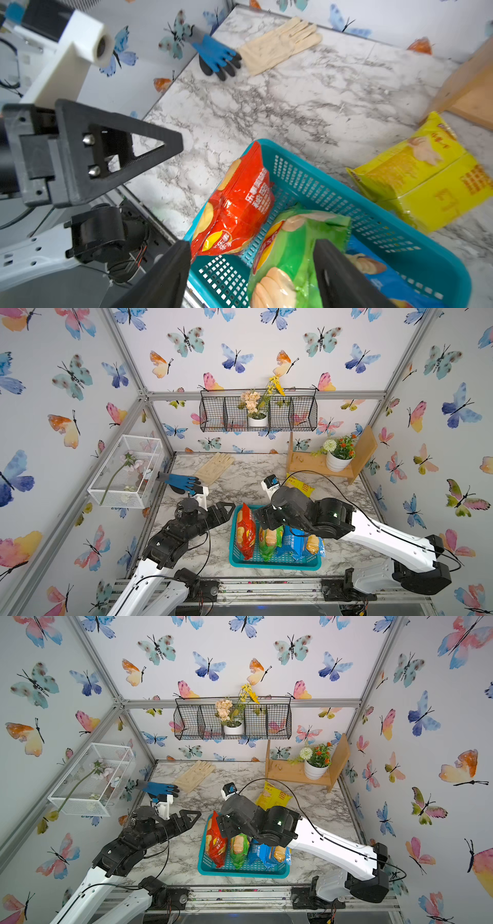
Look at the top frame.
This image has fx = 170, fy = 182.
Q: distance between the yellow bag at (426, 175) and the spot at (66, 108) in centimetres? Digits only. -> 46.0
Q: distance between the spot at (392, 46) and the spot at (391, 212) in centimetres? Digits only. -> 44.4
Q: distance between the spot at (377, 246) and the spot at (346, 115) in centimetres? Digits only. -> 27.5
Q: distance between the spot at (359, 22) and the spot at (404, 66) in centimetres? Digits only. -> 17.3
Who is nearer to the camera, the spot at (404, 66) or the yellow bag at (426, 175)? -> yellow bag at (426, 175)
